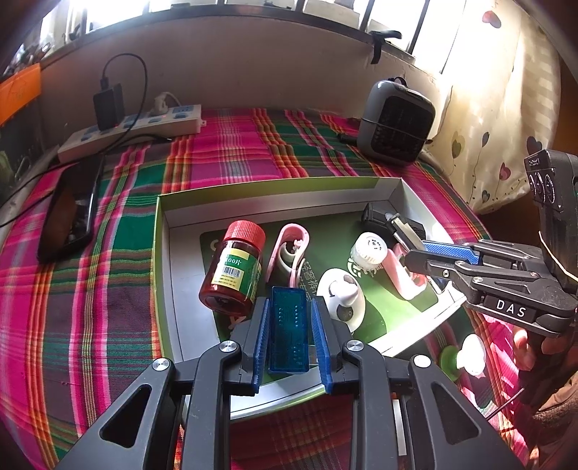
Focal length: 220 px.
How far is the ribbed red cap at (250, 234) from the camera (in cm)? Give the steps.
Actual span ≈ 2.5 cm
Opposite edges: (228, 228), (265, 239)
Span in the image = sqrt((265 - 228)^2 + (239 - 228)^2) = 39 px
Depth = focal length * actual span / span in the image = 220 * 2.5 / 39 = 14.1 cm
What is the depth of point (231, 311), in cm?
12.4
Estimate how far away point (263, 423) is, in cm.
9.6
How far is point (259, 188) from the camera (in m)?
0.167
